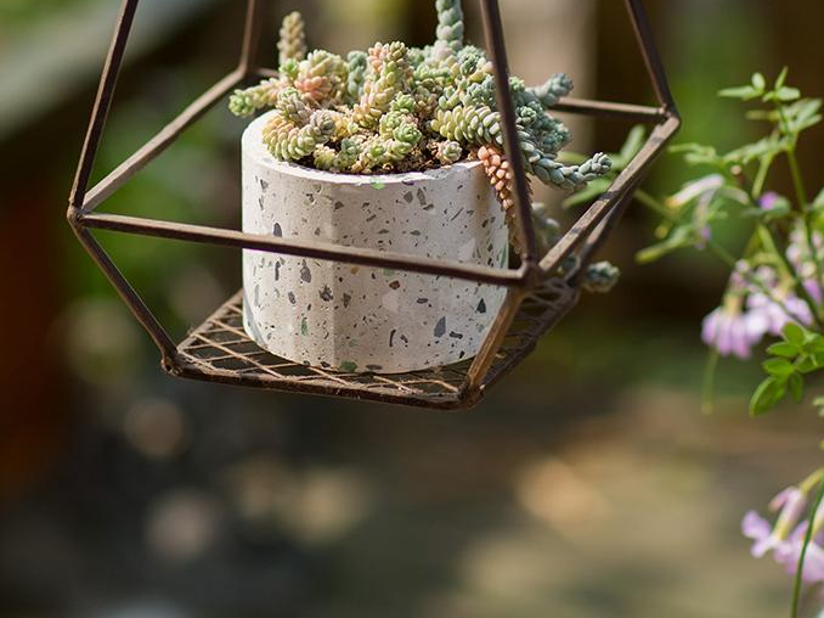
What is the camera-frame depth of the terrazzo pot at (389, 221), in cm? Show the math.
Opposite edges: (241, 255), (508, 255)
Real size across the view ≈ 9.4 cm
Size in pixels = 508 - 241 = 267 px
Focal length ≈ 4120 px
Distance from the camera = focal length * real size / size in pixels = 4120 * 9.4 / 267 = 145.0 cm
